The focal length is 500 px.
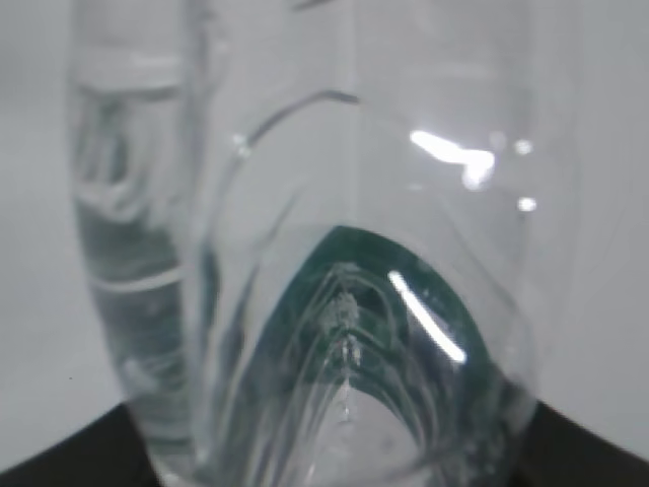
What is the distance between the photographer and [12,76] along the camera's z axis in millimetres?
189

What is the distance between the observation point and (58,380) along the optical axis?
23.3 cm

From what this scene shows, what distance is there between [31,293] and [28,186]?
1.80 inches

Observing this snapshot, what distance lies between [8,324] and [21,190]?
0.176 feet

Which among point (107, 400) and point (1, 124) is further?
point (107, 400)

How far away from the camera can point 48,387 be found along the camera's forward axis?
0.226 m

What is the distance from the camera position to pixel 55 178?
216 millimetres

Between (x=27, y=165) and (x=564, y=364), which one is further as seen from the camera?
(x=564, y=364)

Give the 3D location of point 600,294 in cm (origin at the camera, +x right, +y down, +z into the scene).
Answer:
(19.2, 4.9, 35.2)

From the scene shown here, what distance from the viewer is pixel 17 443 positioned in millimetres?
211

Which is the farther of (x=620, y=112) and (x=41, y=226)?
(x=620, y=112)

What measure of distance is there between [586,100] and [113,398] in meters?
0.367

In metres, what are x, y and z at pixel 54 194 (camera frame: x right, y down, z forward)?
(-0.118, -0.013, 0.217)

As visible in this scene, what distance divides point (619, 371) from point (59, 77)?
38.4 centimetres

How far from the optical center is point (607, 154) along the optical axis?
35.7 centimetres

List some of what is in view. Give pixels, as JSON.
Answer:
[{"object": "bottle", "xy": [303, 285]}]

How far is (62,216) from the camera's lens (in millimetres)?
223

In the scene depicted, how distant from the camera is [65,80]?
21.7cm
